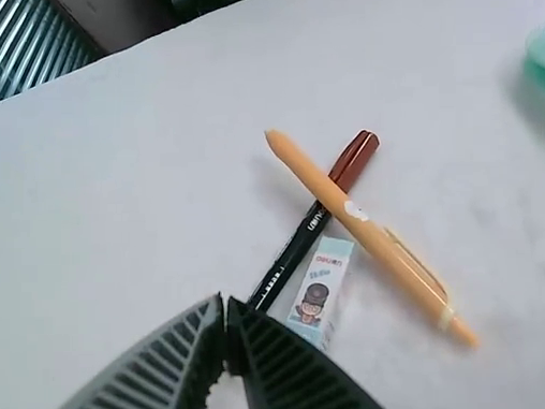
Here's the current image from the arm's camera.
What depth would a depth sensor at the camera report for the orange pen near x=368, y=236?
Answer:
Approximately 17.7 cm.
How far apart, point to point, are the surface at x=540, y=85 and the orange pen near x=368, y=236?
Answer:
Approximately 10.9 cm.
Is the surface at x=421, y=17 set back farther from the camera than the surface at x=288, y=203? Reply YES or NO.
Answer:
YES.
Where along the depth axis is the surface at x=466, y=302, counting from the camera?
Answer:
Approximately 17.7 cm.
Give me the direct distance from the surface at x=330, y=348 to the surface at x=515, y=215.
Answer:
Approximately 8.5 cm.
